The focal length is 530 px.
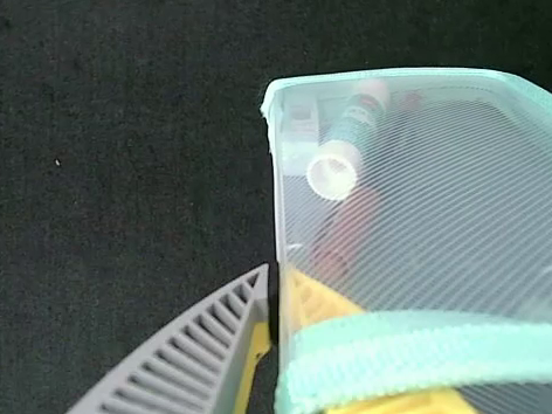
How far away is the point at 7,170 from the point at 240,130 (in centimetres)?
11.9

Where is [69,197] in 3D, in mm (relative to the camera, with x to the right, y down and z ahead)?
(-104, -5, 276)

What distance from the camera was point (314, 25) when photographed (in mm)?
264

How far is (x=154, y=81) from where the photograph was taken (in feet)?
0.885

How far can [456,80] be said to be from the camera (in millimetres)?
249

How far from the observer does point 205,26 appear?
10.50 inches

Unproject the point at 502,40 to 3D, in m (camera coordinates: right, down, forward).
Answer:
(0.114, -0.084, 0.262)

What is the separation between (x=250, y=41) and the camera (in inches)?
10.48

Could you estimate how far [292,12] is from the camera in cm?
26.4

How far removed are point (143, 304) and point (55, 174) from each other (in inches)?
3.12

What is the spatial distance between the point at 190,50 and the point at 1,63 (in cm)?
9.4

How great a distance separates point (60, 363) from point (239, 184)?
130 millimetres

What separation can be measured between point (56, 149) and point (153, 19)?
81 mm

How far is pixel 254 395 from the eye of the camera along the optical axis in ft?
0.925

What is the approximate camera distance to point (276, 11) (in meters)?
0.265

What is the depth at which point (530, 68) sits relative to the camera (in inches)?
10.34

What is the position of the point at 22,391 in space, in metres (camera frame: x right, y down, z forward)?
(-0.130, 0.094, 0.283)

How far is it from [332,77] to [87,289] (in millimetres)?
164
